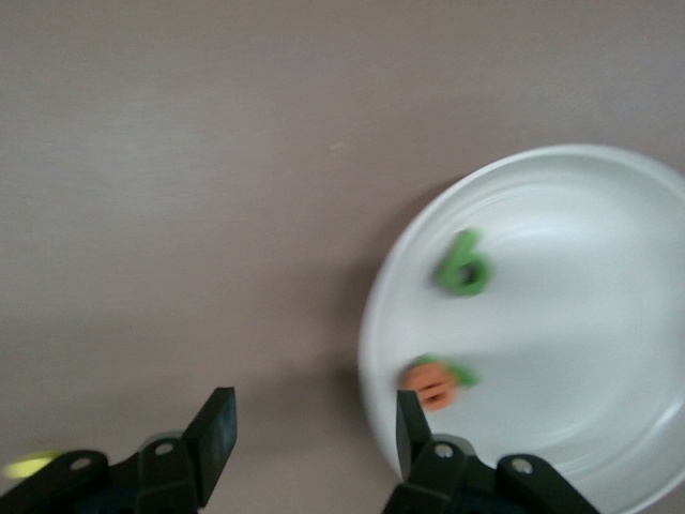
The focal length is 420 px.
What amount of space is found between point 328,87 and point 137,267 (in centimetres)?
13.7

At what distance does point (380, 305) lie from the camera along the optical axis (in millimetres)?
208

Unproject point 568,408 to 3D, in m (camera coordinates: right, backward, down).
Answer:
(0.127, -0.234, 0.085)

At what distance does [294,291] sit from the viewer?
0.729ft

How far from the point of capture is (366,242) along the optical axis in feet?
0.726

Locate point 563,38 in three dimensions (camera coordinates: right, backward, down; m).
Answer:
(0.115, -0.216, -0.116)

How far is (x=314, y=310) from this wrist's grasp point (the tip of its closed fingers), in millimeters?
68

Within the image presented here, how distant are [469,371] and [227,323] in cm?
13.4

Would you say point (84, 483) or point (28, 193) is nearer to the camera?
point (84, 483)

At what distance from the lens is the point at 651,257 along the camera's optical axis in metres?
0.224

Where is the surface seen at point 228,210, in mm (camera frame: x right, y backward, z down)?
(-61, -216, -25)

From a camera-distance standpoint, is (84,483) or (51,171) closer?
(84,483)

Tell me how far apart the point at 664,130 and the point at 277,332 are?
237 millimetres

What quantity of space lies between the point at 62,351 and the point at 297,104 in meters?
0.181

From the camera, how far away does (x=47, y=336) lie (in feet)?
0.714

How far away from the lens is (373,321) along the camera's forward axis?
0.686 ft

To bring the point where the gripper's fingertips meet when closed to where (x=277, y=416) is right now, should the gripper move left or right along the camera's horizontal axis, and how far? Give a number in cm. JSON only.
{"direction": "left", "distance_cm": 2.6}

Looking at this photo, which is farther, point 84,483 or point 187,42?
point 187,42

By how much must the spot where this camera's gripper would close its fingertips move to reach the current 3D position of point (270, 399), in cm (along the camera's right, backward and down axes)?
(-3.0, -6.4, 1.8)

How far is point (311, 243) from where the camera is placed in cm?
22.0

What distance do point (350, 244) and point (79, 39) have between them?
17.0 cm

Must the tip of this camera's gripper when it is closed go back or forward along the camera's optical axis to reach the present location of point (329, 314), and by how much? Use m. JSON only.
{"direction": "forward", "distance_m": 0.060}

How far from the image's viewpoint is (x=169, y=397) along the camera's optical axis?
0.736ft

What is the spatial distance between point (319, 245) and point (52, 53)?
0.164 metres

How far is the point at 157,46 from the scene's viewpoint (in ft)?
0.678
